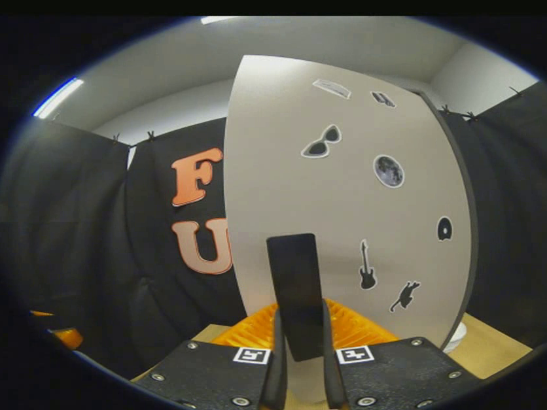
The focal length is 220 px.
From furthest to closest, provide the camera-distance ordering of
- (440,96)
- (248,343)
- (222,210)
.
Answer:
(440,96)
(222,210)
(248,343)

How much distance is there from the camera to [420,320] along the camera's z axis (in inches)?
5.54

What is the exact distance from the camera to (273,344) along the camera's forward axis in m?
0.079

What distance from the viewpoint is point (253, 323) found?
10.6 centimetres

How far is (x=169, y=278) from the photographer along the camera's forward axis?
0.918m

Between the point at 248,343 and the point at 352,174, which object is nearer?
the point at 248,343

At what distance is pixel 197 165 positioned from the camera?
3.308 ft

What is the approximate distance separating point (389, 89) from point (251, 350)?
1.018 ft

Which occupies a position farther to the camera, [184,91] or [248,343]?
[184,91]

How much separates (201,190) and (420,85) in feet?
8.727

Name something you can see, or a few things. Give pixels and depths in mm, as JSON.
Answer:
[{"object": "pale cabinet door", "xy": [340, 203], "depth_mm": 167}]

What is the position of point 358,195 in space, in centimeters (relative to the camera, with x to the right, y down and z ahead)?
(7.3, -1.1, 16.8)

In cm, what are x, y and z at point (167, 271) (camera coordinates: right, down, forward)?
(-57.2, 37.3, 94.2)

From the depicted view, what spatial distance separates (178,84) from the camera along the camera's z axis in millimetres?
1836

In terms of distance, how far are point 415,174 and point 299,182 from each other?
117 millimetres

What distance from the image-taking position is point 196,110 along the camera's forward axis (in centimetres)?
186.8

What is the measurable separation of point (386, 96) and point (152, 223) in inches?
45.32

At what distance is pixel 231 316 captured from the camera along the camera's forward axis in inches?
34.95
